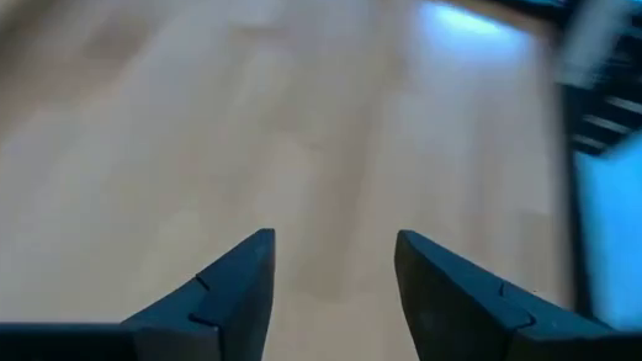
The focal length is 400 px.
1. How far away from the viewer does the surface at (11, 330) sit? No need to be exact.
3 centimeters
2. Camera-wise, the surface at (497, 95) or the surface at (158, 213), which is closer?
The surface at (158, 213)
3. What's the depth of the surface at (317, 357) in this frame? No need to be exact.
28 centimeters
